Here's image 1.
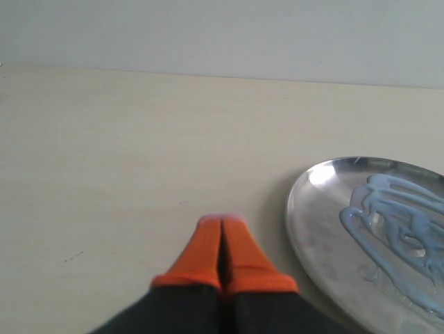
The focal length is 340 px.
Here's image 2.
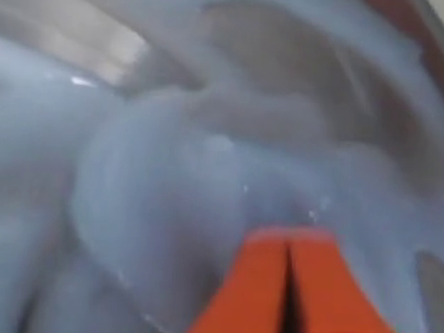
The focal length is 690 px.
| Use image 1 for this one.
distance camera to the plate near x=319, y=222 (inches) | 14 |
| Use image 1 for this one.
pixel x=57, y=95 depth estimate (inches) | 22 |
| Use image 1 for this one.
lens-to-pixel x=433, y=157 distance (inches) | 19 |
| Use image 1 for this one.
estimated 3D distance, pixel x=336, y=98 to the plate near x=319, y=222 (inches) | 13 |
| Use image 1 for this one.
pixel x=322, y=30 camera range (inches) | 24 |
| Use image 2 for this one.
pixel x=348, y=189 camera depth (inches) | 5 |
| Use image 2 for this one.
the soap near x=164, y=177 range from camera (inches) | 5 |
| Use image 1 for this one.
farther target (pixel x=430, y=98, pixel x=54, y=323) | pixel x=430, y=98 |
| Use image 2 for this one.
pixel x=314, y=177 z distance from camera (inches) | 5 |
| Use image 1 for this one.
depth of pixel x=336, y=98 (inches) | 24 |
